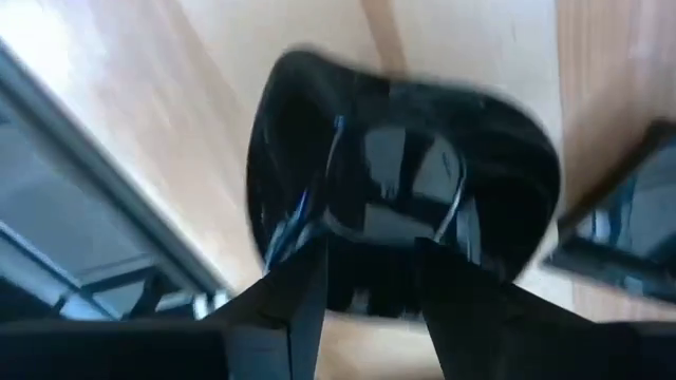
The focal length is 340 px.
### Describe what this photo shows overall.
A blurry close view shows a glossy black, rounded dish-like object on light wood, with dark gripper fingers reaching in from the bottom edge. Parts of dark-framed items with grey or bluish areas show at the left and right sides.

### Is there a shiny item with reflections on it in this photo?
Yes, there is.

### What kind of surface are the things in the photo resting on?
They are on a light wooden surface with visible grain.

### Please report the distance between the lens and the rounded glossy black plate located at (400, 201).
about 9.5 centimeters

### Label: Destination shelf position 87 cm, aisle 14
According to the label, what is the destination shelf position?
87 cm

